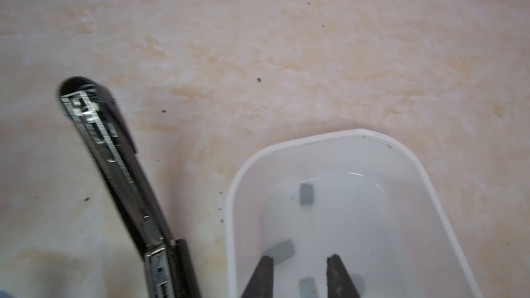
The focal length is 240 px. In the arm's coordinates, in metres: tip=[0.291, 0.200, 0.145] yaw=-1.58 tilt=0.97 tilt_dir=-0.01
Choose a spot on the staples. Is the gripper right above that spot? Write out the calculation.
Staples: at (308, 290)
Where the gripper would land: (298, 270)
Gap right in the image ≈ 0.009 m
Gap up in the image ≈ -0.014 m
Image right, in the arm's axes = (cos(yaw), sin(yaw)) = (cos(-1.58), sin(-1.58)) = (-0.009, -1.000)
Image up, in the arm's axes = (-sin(yaw), cos(yaw)) = (1.000, -0.009)
Move = gap right × image right + gap up × image up = 0.009 × (-0.009, -1.000) + (-0.014) × (1.000, -0.009) = (-0.014, -0.009) m
New position = tip + move = (0.291, 0.200) + (-0.014, -0.009) = (0.277, 0.191) m
Distance to move = √((-0.014)² + (-0.009)²) = 0.017 m
Lined up (within 0.02 m)? 0.017 < 0.02, so yes
